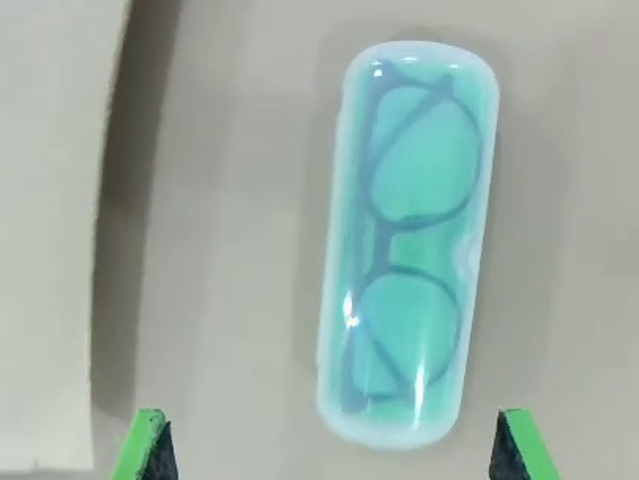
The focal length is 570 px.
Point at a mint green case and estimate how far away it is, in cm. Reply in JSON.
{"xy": [418, 100], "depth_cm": 21.0}
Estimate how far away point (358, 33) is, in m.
0.230
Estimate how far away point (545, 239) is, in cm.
24.0
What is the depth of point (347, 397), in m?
0.233
